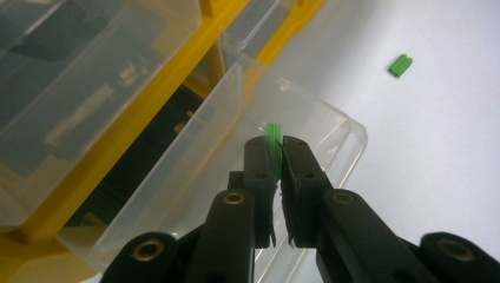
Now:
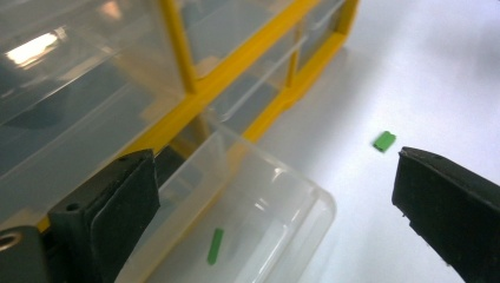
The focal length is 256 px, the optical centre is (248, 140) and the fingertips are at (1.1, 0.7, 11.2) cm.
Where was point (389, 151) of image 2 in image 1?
[403, 77]
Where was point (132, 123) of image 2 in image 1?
[148, 55]
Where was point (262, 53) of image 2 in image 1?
out of view
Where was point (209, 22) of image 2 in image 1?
out of view
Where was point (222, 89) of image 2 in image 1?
[239, 10]
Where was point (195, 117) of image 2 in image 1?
[212, 45]
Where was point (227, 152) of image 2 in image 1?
[244, 83]
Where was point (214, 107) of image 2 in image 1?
[230, 33]
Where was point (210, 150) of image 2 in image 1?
[230, 83]
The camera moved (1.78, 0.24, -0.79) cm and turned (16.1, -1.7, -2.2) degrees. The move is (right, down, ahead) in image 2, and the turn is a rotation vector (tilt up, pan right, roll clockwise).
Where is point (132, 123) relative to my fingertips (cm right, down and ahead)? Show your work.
Match in image 1: (148, 55)
Lens distortion: small
Without the rotation = (148, 55) rotated by (-16.1, 1.7, 2.2) degrees = (163, 127)
Shift in x = 163 - 132 = 31 px
Pixels from centre = 163 - 248 = -85 px
Depth = (focal length · move right - pixels from centre · move ahead) / shift = (256 · 1.78 - (-85) · (-0.79)) / 31 = (455.68 - 67.15) / 31 = 388.53 / 31 = 12.5 cm
Right of the camera = (x - centre x) · depth / focal length = (132 - 248) · 12.5 / 256 = -5.7 cm
Down from the camera = (y - centre y) · depth / focal length = (123 - 140) · 12.5 / 256 = -0.8 cm
From the fingertips = (right, down, depth) - fingertips = (-5.7, -0.8, 12.5) - (1.1, 0.7, 11.2) = (-6.8, -1.5, 1.3) cm
If I closed now, would that point be between the fingertips? no
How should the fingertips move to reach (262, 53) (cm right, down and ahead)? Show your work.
Match in image 1: out of view, so can't triangulate
Estimated depth ≈ 17.7 cm
Right of the camera = (x - centre x) · depth / focal length = (262 - 248) · 17.7 / 256 = 1.0 cm
Down from the camera = (y - centre y) · depth / focal length = (53 - 140) · 17.7 / 256 = -6.0 cm
From the fingertips = (right, down, depth) - fingertips = (1.0, -6.0, 17.7) - (1.1, 0.7, 11.2) = (-0.1, -6.7, 6.5) cm
If I closed now, would that point be between the fingertips? no
